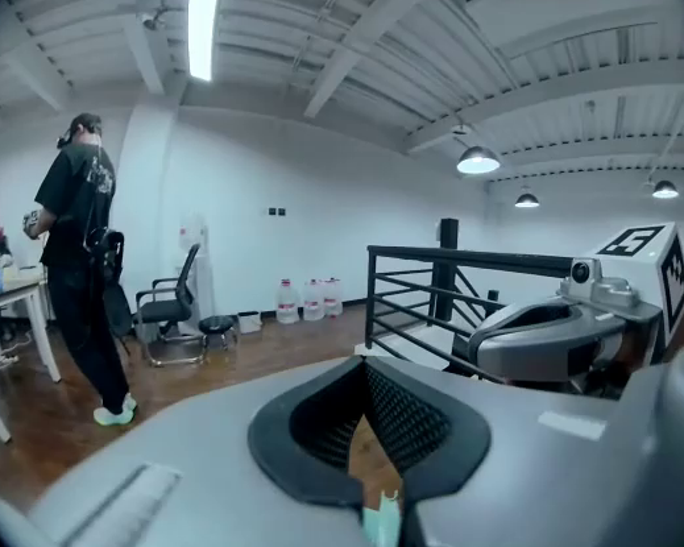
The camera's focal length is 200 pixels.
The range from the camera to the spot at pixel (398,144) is 2.66 m.
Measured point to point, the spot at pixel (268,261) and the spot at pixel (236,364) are 1.16 m apart.
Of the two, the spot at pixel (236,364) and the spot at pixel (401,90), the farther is the spot at pixel (401,90).
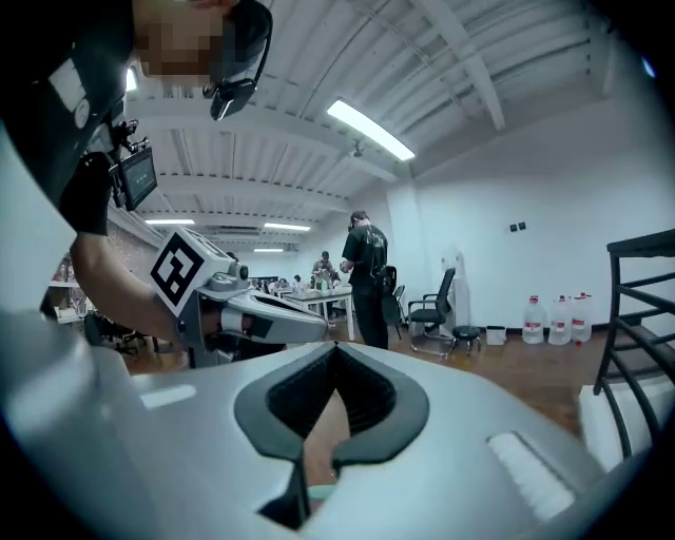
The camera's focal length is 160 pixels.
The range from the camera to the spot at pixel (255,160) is 2.02 m.
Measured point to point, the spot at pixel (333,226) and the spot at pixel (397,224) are 2.02 m apart.
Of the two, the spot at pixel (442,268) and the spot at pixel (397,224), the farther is the spot at pixel (397,224).
